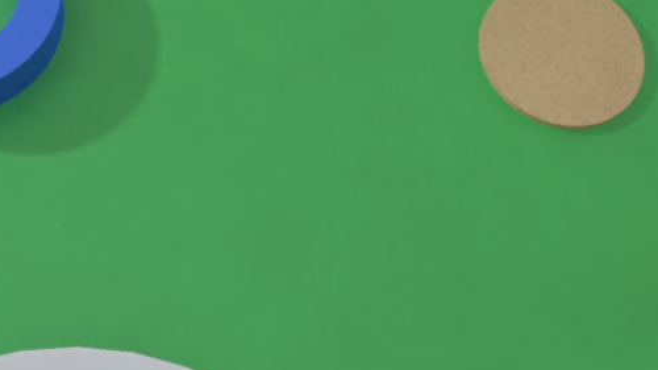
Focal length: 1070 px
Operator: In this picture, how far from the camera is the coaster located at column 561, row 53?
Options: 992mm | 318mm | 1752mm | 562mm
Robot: 562mm
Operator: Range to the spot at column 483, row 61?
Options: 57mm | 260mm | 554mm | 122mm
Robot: 554mm
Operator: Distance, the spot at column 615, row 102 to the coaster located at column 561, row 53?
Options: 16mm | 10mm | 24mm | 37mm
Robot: 37mm
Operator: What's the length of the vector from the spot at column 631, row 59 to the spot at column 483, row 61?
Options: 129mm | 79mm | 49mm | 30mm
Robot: 79mm
